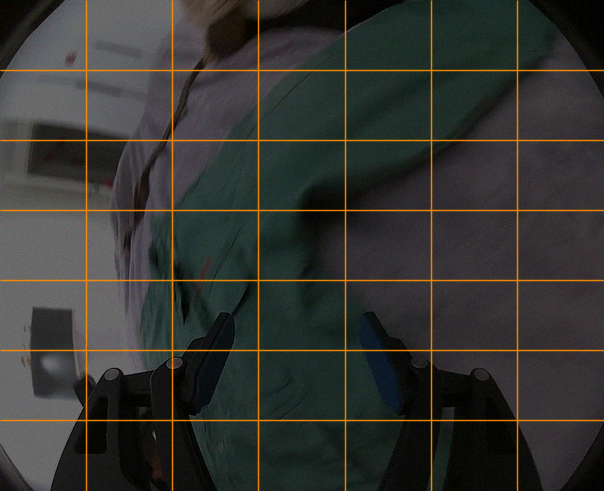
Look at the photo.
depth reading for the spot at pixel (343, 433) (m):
0.122
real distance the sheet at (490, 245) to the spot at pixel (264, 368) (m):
0.186
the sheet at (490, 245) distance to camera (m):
0.088
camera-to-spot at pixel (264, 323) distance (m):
0.188
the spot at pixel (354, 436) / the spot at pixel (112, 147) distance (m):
2.497
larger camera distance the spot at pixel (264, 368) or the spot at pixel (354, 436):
spot at pixel (264, 368)
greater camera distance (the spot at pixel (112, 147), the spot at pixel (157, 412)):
spot at pixel (112, 147)
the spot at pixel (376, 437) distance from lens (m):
0.106
